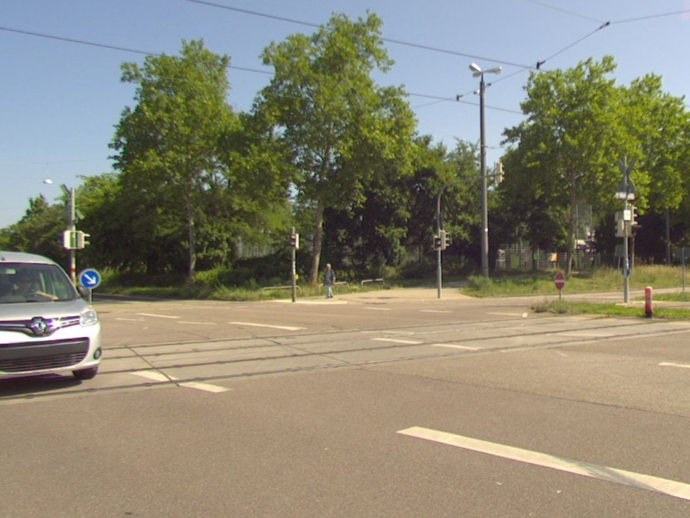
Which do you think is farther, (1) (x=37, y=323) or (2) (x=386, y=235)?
(2) (x=386, y=235)

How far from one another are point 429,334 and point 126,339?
20.7 ft

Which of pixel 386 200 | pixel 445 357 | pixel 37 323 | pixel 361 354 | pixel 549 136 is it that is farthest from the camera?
pixel 386 200

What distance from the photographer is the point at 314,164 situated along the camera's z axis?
3683cm

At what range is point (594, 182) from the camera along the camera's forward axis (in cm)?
3974

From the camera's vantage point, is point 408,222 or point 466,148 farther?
point 466,148

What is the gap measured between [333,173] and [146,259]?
2096 cm

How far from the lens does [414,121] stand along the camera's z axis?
123 ft

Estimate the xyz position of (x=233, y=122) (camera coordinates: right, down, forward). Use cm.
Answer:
(-695, -841, 4379)

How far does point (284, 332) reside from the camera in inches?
606

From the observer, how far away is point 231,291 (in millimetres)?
37059

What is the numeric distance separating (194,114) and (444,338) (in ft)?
96.3

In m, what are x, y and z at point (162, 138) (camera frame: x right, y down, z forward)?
(-9.89, -6.48, 38.50)

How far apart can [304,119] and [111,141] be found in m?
10.7

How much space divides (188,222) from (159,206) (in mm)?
8893

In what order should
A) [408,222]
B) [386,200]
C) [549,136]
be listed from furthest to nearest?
[408,222] > [386,200] > [549,136]

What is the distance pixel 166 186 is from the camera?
44.6 m

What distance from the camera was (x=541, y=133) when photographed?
3778 cm

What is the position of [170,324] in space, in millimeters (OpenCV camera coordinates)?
(-4401, 1650, 18017)

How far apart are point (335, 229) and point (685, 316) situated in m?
30.3

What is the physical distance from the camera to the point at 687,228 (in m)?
62.3

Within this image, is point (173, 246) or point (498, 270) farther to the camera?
point (173, 246)

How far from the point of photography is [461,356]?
408 inches
